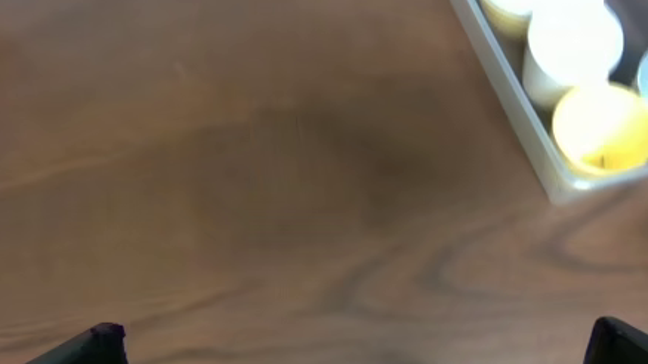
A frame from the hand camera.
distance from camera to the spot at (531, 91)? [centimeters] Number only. 43.7
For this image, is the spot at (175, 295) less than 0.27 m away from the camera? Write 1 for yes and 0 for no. 0
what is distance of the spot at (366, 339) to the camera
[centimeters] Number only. 44.5
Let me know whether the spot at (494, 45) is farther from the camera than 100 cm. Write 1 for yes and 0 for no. 0
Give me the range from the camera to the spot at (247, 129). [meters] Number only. 0.555
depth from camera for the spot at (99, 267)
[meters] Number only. 0.538
